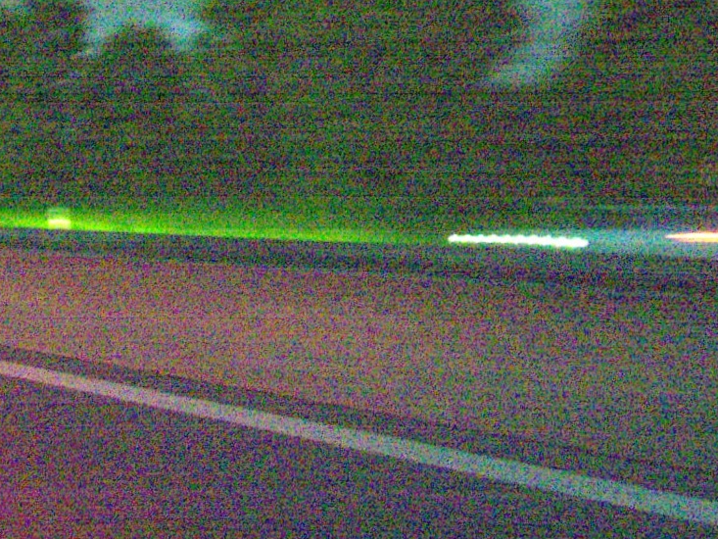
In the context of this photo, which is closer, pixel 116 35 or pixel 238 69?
pixel 238 69

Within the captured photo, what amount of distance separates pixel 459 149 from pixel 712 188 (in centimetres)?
730

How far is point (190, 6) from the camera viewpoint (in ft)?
122

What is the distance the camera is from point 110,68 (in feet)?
133

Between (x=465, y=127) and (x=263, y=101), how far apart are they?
27.3 feet

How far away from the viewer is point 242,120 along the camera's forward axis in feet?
121

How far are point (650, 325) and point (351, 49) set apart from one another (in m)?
29.2

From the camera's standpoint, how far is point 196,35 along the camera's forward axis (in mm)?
37071

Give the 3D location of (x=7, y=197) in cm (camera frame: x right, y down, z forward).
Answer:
(-1705, -326, 4550)

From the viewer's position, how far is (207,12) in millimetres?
36450

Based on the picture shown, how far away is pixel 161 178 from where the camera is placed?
3977 centimetres

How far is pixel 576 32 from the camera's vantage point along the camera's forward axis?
2908 cm

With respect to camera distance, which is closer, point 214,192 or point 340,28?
point 340,28

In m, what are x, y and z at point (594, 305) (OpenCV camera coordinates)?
(1.22, 0.17, 5.55)

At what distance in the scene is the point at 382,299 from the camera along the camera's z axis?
20.3 ft

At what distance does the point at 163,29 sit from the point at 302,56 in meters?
9.44

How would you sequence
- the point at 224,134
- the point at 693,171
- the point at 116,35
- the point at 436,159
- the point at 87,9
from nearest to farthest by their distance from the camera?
the point at 693,171 < the point at 436,159 < the point at 224,134 < the point at 116,35 < the point at 87,9

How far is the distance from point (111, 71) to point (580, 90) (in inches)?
792

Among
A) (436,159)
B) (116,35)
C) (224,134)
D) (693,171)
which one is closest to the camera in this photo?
(693,171)

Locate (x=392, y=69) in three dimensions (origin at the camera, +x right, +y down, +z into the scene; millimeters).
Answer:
(1158, -6917, 34989)

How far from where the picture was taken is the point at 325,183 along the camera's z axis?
3533 cm

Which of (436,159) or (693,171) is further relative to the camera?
(436,159)

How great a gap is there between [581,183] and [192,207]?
15234 millimetres
